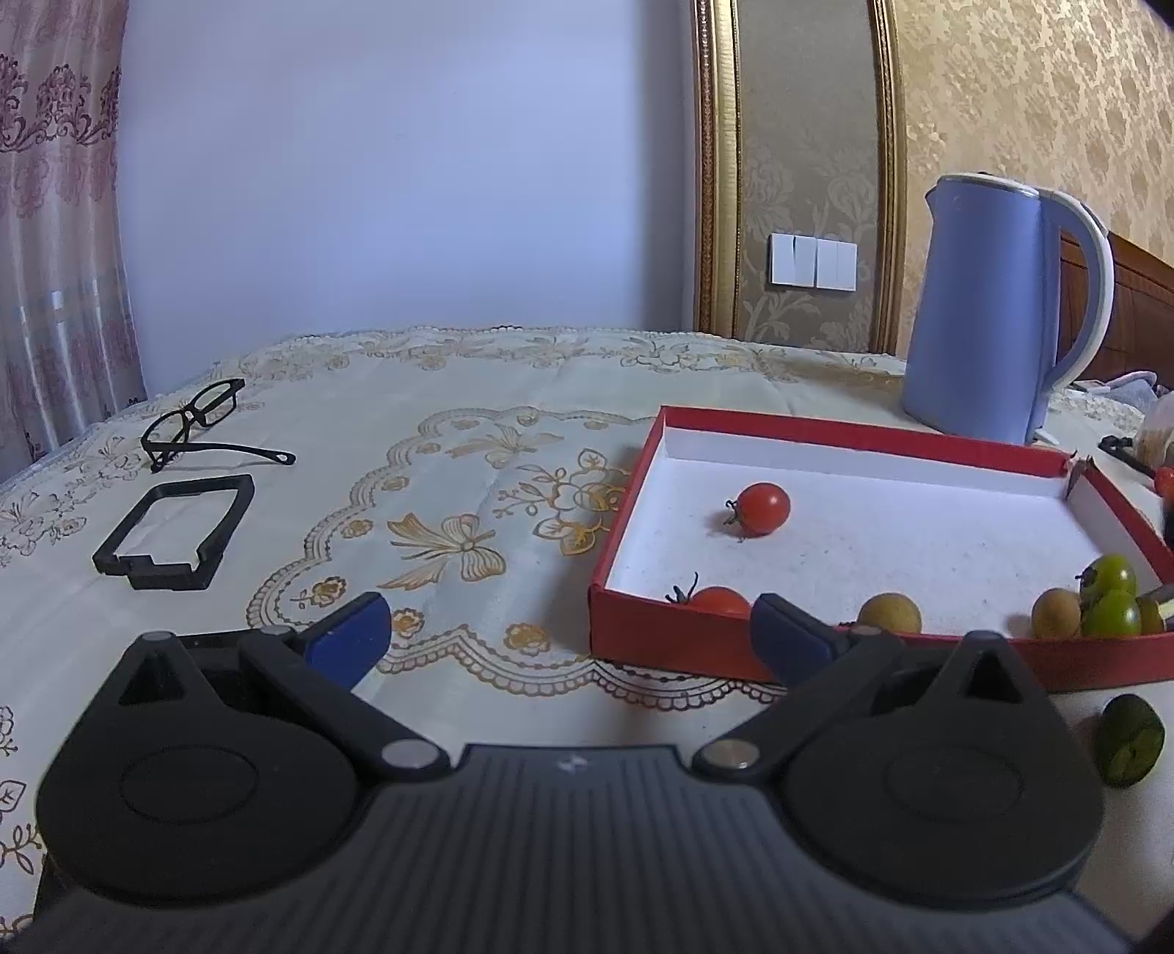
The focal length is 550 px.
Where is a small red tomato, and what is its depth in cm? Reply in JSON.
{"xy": [760, 508], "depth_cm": 25.1}
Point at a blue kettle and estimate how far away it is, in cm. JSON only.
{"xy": [984, 369], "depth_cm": 34.9}
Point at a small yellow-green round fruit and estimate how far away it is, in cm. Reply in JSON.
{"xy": [890, 610], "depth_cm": 17.0}
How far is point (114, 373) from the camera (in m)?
0.901
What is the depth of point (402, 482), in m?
0.318
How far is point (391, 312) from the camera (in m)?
0.946
